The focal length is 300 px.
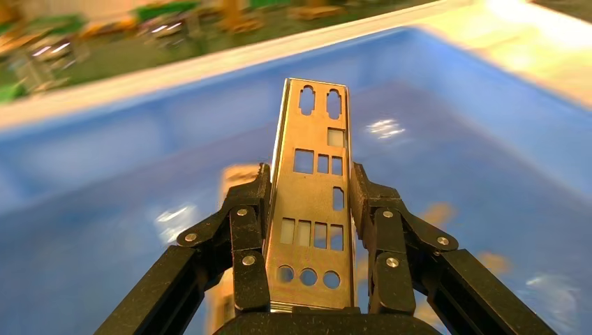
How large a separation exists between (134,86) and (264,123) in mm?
183

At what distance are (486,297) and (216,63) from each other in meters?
0.430

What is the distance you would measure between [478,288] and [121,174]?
309 mm

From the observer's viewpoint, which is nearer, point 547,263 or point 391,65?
point 547,263

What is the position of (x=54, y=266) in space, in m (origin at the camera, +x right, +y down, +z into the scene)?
(-0.186, 0.073, 0.231)

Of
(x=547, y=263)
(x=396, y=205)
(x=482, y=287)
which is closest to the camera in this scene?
(x=482, y=287)

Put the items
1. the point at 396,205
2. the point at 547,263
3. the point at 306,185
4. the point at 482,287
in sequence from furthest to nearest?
the point at 547,263 → the point at 306,185 → the point at 396,205 → the point at 482,287

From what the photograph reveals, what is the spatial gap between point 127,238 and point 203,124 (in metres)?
0.130

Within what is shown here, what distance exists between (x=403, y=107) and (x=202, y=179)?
26.8 centimetres

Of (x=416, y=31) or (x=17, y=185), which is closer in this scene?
(x=17, y=185)

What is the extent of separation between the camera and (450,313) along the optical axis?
97 millimetres

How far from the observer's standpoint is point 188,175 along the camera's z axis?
0.300 metres

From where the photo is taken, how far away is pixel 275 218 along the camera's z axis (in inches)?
5.85

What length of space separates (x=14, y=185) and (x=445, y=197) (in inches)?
15.04

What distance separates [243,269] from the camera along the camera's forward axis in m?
0.089

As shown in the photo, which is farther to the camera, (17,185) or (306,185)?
(17,185)

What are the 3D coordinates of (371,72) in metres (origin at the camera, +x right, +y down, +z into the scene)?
(0.100, -0.133, 0.409)

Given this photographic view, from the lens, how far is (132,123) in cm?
27.4

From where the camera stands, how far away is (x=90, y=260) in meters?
0.235

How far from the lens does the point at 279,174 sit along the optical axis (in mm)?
162

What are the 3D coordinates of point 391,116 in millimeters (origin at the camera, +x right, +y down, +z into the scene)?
(120, -69, 382)

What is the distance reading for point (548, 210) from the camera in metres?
0.284

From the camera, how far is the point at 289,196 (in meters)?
0.156
